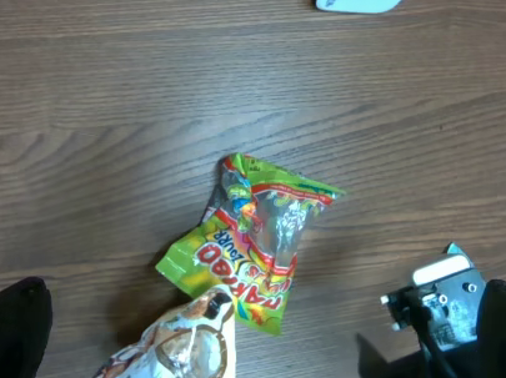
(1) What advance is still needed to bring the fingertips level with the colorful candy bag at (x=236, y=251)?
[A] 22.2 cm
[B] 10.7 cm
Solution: A
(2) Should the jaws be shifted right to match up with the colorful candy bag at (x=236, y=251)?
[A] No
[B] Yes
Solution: A
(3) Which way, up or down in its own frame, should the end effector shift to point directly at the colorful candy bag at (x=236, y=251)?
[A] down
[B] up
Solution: A
